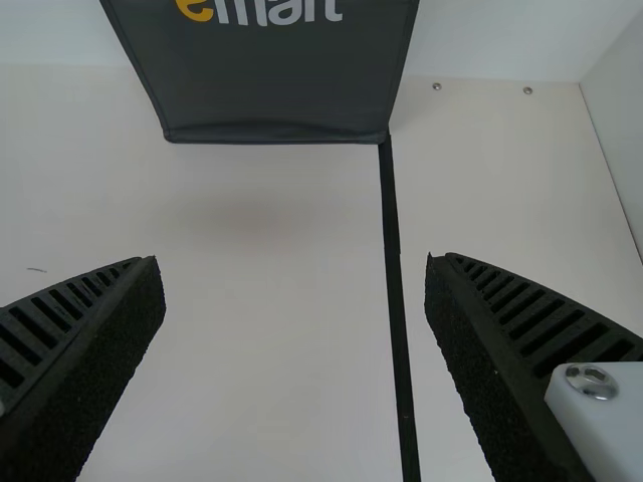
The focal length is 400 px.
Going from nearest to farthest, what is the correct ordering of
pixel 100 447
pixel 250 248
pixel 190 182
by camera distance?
pixel 100 447, pixel 250 248, pixel 190 182

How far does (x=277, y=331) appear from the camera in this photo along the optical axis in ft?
1.396

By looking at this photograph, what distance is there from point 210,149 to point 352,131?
0.189 m

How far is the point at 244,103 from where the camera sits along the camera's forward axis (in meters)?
0.464

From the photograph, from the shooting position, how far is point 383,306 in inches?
17.44

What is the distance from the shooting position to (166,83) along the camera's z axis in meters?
0.441

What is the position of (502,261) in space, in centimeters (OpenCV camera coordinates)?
(21.7, 2.5, 47.3)

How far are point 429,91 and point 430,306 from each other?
0.546 meters

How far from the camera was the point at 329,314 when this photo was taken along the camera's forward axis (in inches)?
17.17

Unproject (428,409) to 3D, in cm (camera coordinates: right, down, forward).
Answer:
(10.8, 17.2, 40.0)

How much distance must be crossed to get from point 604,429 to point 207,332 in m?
0.408

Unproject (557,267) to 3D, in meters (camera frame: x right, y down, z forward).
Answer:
(0.284, 0.033, 0.474)

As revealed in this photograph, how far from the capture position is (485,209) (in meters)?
0.503

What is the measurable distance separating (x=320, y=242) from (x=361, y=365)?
0.147 m

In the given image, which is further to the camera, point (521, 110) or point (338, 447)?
point (521, 110)

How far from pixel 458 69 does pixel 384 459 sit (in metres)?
0.532

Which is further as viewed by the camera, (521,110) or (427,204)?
(521,110)

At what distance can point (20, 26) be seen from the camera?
51.9 cm

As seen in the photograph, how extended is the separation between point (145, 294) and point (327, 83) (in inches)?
15.26

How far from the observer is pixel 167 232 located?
0.469 meters

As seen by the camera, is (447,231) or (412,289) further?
(447,231)

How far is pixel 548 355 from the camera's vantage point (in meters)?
0.073

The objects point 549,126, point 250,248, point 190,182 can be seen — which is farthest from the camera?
point 549,126
